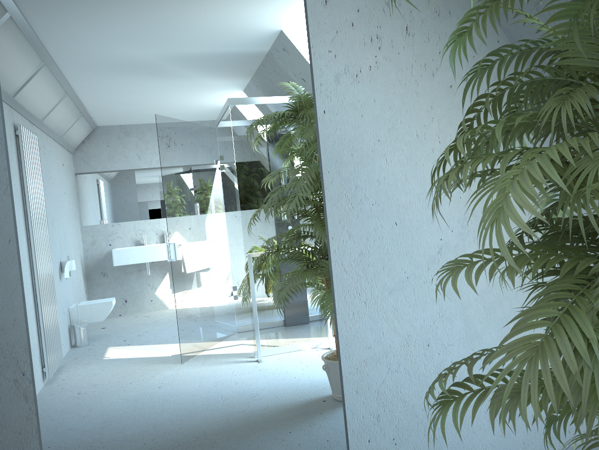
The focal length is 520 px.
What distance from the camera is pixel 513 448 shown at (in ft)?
7.36

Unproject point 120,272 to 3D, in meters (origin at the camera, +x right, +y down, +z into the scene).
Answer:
(-0.63, 0.17, 1.84)

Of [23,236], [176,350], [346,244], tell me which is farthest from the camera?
[346,244]

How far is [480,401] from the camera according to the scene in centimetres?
113

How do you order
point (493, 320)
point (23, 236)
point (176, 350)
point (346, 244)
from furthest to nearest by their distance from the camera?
point (493, 320) > point (346, 244) > point (176, 350) > point (23, 236)

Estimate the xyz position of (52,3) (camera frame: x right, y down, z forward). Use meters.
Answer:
(-0.85, -0.76, 1.78)

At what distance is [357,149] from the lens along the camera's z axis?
205 centimetres

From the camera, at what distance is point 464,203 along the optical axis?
2.18 metres

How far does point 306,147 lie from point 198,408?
41.6 inches

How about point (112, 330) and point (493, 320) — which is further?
point (493, 320)

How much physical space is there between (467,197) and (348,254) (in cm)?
58

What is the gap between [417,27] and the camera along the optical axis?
2116mm

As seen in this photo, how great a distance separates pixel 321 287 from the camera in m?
2.03

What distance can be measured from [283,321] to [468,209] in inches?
35.7

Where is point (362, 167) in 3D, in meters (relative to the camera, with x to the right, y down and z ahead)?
(0.25, -0.23, 2.06)

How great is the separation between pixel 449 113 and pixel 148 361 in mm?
1534

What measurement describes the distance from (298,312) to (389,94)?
94cm

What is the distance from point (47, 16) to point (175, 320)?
1.15 metres

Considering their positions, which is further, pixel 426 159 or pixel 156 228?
pixel 426 159

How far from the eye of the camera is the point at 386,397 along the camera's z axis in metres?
2.09

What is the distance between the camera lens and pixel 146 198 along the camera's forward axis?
1862mm

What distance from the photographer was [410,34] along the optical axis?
83.0 inches

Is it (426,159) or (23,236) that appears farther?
(426,159)
